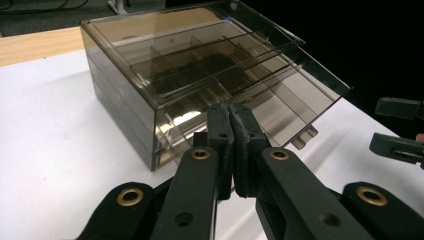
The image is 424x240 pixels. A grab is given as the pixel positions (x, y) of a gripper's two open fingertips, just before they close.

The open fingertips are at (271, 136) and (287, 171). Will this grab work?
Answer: Yes

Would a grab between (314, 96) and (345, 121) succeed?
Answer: No

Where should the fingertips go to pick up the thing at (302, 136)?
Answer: [[291, 129], [314, 144]]

